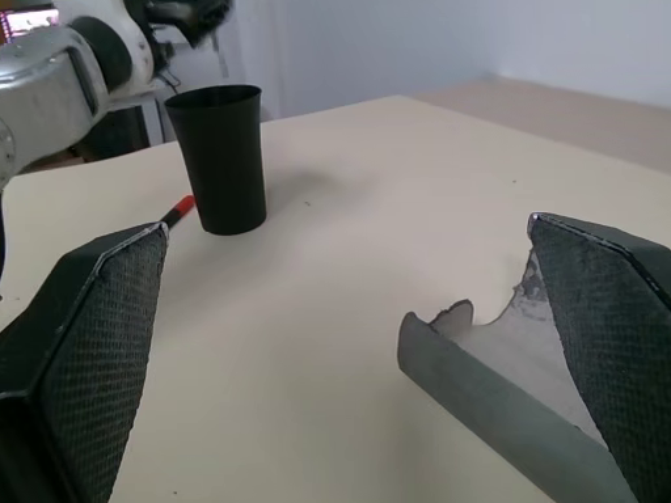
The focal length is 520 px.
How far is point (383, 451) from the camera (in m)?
0.24
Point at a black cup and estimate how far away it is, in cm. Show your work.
Position in the image: (240, 198)
Edge pixels: (184, 161), (260, 159)
Apparent size = √((260 − 184)² + (161 − 159)²) = 76 px
Real size ≈ 6.3 cm
Depth = focal length × real size ÷ apparent size = 520 × 6.3 ÷ 76 = 43.1 cm
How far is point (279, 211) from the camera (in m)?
0.49
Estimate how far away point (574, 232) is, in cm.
8.7
